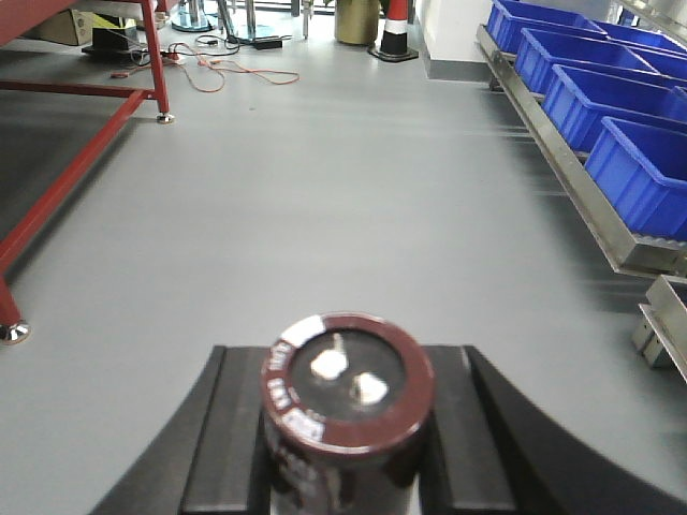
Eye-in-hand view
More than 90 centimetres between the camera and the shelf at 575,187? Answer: yes
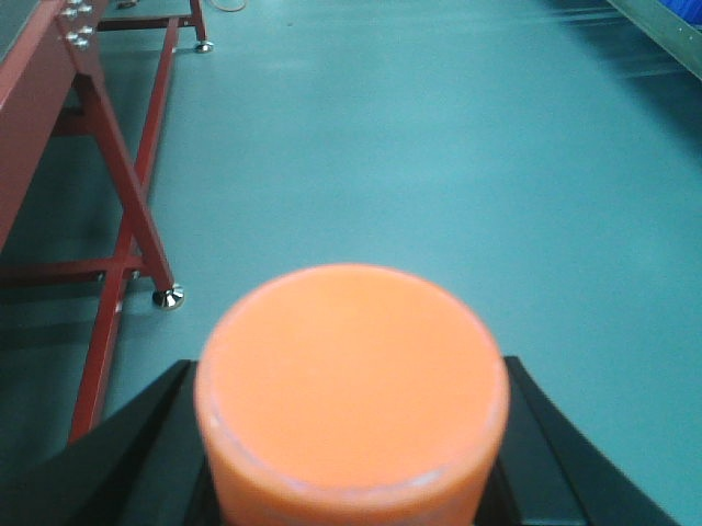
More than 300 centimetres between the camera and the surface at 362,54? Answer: no
